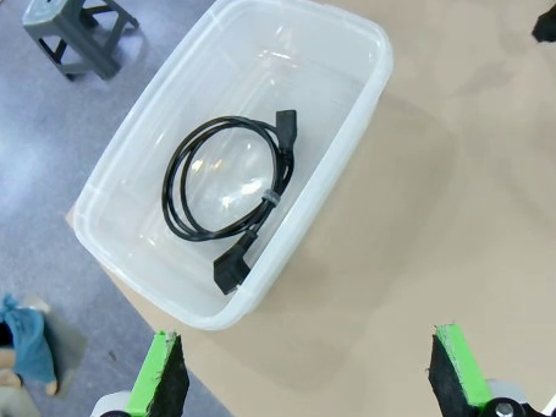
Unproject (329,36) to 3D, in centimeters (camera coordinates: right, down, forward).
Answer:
(5.2, -18.4, 44.6)

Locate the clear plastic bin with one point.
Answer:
[384, 51]

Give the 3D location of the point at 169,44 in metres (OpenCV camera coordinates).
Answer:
(-0.477, -0.709, 1.799)

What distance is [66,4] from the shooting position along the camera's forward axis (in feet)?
4.823

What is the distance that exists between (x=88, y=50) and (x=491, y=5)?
1.619 m

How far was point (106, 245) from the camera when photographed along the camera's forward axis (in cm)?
42.6

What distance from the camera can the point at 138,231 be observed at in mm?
503

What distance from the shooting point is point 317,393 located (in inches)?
16.92

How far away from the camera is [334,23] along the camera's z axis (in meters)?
0.422

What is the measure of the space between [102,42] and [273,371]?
72.16 inches

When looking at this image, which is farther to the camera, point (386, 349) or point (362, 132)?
point (362, 132)

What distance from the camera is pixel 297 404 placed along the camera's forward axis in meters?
0.431

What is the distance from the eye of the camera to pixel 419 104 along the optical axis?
0.490 m

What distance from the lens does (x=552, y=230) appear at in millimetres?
413

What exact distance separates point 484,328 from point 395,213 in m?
0.155

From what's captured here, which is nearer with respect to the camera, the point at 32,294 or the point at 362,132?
the point at 362,132

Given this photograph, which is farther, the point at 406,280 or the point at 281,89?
the point at 281,89

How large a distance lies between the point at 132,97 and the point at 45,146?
1.626 ft
